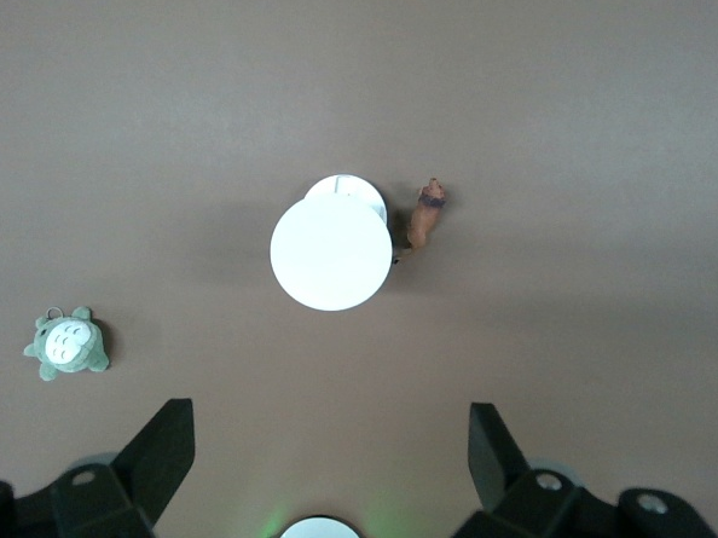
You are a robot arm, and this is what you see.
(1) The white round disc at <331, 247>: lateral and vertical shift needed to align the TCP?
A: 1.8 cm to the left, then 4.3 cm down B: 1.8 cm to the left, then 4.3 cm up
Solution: B
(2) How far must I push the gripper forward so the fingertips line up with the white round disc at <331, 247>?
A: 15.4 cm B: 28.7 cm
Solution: B
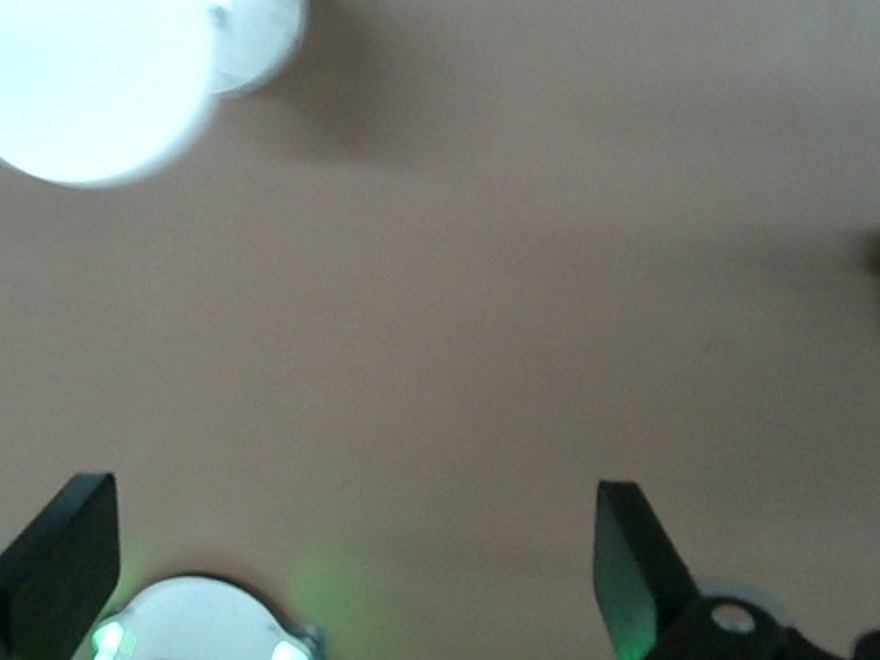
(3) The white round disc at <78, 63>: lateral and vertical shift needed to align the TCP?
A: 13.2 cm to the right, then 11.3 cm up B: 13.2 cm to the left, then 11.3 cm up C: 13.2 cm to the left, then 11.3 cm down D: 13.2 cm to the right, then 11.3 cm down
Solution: B
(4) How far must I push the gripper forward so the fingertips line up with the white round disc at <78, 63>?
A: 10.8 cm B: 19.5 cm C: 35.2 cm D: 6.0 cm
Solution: B
